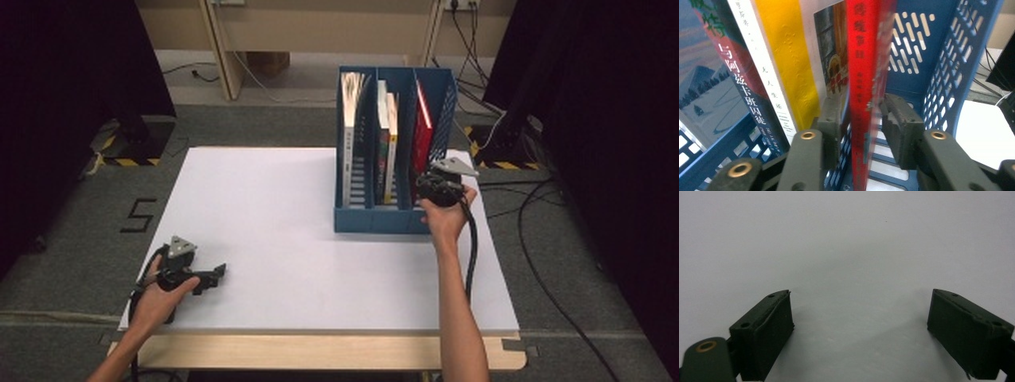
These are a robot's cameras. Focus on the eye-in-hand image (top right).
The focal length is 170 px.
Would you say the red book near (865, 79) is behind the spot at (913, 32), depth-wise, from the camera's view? No.
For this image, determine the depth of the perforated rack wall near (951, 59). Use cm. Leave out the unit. 16.5
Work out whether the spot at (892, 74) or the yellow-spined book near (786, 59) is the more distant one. spot at (892, 74)
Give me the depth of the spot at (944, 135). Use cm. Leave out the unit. 6.9
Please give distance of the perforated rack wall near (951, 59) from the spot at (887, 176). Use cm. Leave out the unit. 14.0
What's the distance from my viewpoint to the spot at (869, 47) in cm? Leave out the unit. 6.4
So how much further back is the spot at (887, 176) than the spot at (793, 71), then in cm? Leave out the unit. 6.6
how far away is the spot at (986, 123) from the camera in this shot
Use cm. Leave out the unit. 26.0
